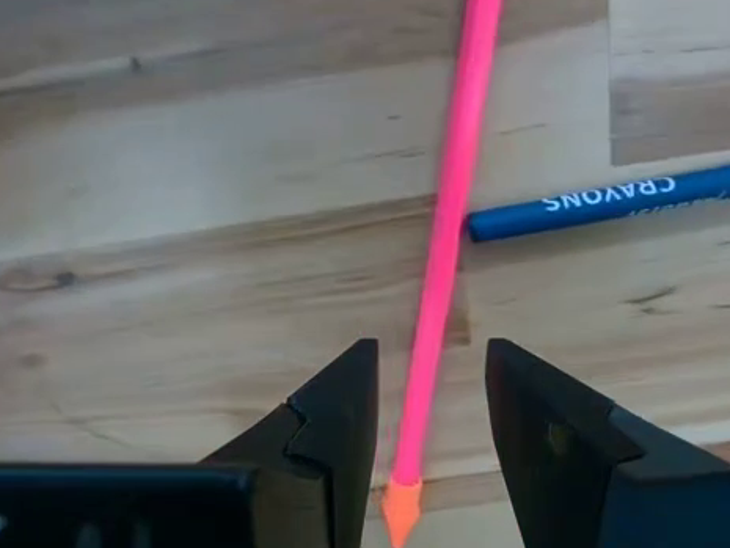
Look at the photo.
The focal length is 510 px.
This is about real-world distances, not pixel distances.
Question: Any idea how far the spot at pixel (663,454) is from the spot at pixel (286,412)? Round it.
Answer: 5 cm

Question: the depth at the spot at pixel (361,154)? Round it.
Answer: 12 cm

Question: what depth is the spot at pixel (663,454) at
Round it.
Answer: 6 cm

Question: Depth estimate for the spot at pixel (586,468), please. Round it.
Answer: 6 cm

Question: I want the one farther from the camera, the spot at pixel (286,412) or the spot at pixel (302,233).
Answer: The spot at pixel (302,233)

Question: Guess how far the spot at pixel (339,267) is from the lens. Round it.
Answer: 13 cm

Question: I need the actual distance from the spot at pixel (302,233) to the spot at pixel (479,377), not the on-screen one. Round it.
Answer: 6 cm

